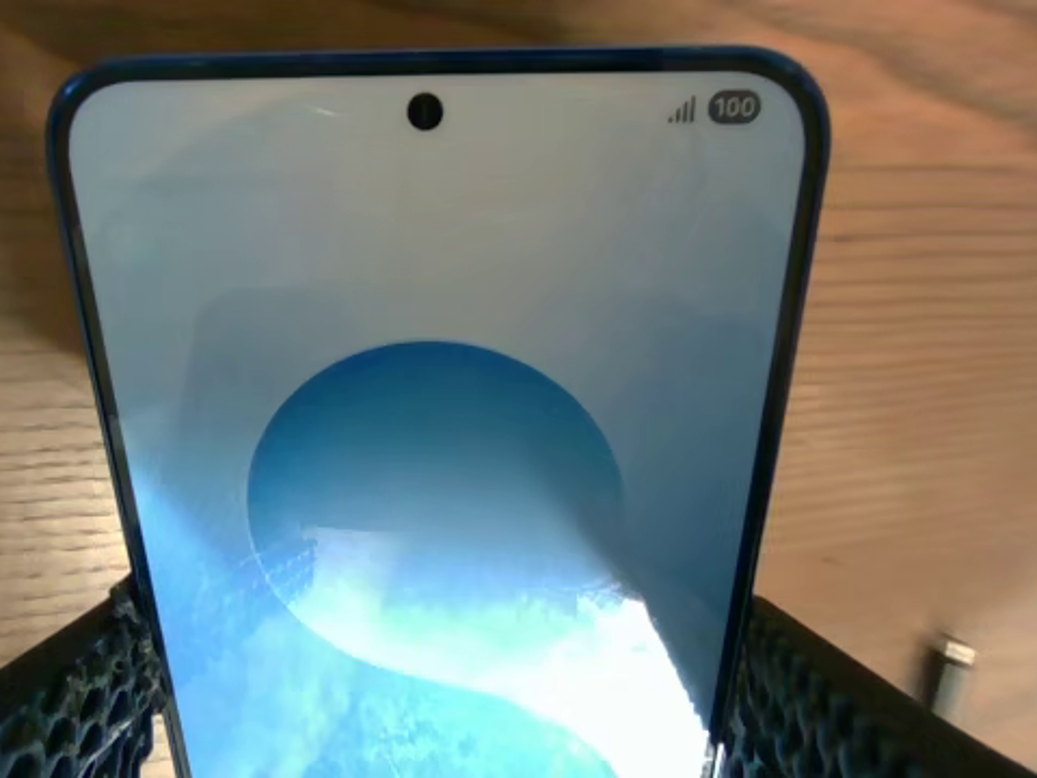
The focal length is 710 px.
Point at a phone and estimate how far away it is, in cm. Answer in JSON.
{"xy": [441, 258], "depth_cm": 7.4}
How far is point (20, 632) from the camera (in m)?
0.132
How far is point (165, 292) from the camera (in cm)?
7.6
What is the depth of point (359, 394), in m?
0.079
